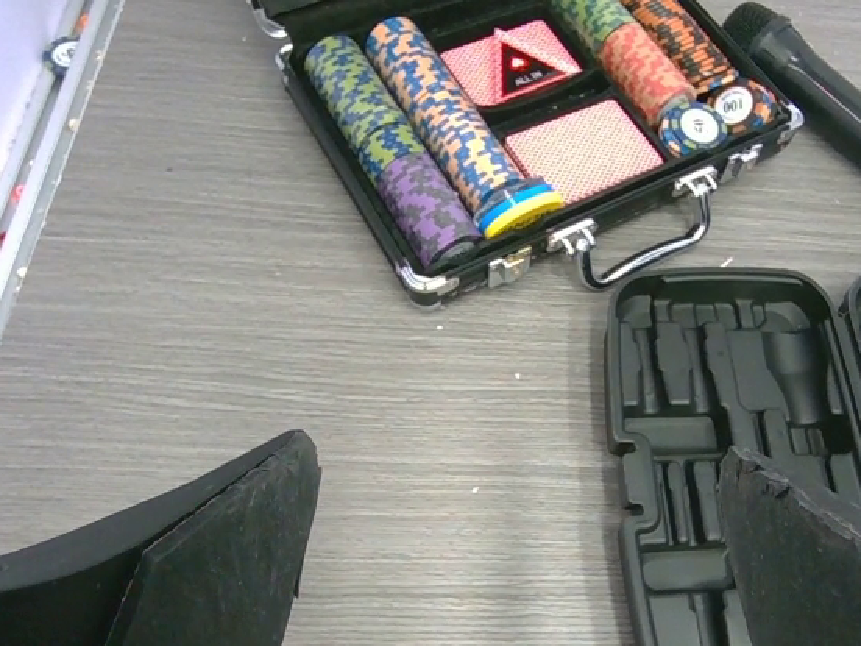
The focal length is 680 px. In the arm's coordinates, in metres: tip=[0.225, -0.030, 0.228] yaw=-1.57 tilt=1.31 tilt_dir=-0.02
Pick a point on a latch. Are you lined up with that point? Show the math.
Latch: at (506, 266)
Going straight down, the gripper lands at: (480, 590)
Offset right in the picture ≈ 0.008 m
Offset up in the picture ≈ 0.175 m
Picture right, in the arm's axes = (cos(yaw), sin(yaw)) = (cos(-1.57), sin(-1.57)) = (0.001, -1.000)
Picture up, in the arm's axes = (-sin(yaw), cos(yaw)) = (1.000, 0.001)
Move = offset right × picture right + offset up × picture up = 0.008 × (0.001, -1.000) + 0.175 × (1.000, 0.001) = (0.175, -0.008) m
Goal = tip + move = (0.225, -0.030) + (0.175, -0.008) = (0.400, -0.038) m
Length of the move = √(0.175² + (-0.008)²) = 0.175 m
Lined up (within 0.02 m)? 0.175 ≥ 0.02, so no
